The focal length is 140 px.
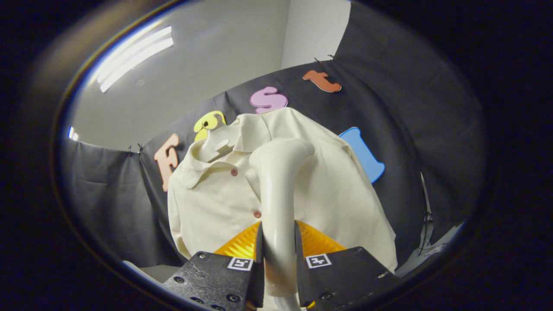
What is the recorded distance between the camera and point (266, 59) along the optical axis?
1.647m

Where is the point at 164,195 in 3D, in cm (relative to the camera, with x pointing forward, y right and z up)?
(58.4, -65.8, -22.6)

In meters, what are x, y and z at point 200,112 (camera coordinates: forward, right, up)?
(0.743, -0.501, 0.353)

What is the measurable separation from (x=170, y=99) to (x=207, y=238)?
203.3 centimetres

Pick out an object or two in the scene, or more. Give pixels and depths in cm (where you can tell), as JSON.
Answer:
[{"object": "lit ceiling lamp", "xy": [134, 54]}, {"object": "thin dark cord", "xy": [426, 224]}, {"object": "cream short-sleeved shirt", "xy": [207, 203], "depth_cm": 23.8}]

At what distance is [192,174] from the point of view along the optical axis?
25.6 cm

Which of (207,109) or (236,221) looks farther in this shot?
(207,109)

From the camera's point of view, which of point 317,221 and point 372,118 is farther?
point 372,118

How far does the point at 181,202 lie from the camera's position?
24.7 centimetres

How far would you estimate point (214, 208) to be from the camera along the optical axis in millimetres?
232

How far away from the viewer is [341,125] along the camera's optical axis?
0.636m

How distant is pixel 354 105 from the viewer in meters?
0.655

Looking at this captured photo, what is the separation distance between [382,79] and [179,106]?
213.8cm

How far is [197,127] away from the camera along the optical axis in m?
0.693

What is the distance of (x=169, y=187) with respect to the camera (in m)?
0.277

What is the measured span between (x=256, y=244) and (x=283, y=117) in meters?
0.294

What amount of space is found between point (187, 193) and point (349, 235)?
328 millimetres

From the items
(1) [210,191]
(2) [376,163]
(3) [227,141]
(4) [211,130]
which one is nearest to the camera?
(1) [210,191]
